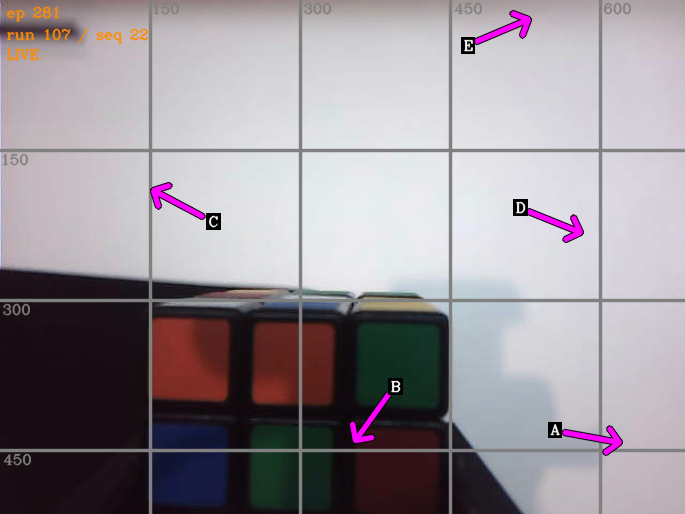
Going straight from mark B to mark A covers 280mm.
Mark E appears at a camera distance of 390mm.
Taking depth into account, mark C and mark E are 326mm apart.
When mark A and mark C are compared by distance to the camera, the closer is mark A.
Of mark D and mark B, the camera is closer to mark B.
